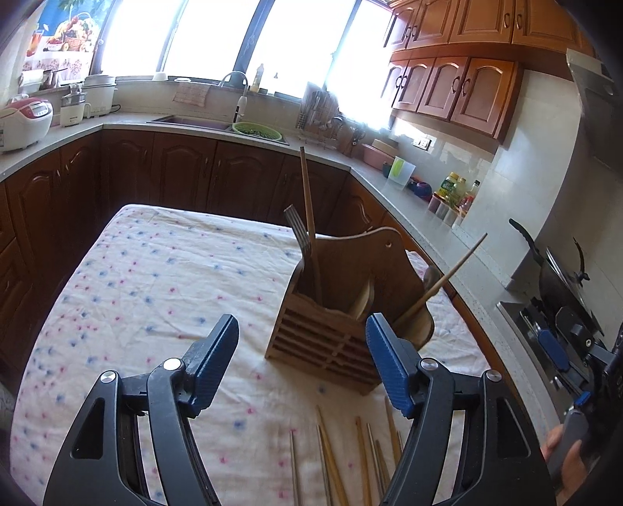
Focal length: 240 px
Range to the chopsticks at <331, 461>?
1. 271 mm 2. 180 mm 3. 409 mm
2
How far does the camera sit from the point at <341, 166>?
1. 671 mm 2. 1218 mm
2
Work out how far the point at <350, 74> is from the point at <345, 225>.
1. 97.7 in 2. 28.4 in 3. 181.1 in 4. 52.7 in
4
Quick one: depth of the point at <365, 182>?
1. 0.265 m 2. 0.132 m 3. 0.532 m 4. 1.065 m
4
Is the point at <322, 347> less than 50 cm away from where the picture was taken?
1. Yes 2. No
1
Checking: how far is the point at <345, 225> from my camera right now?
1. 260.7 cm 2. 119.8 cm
2
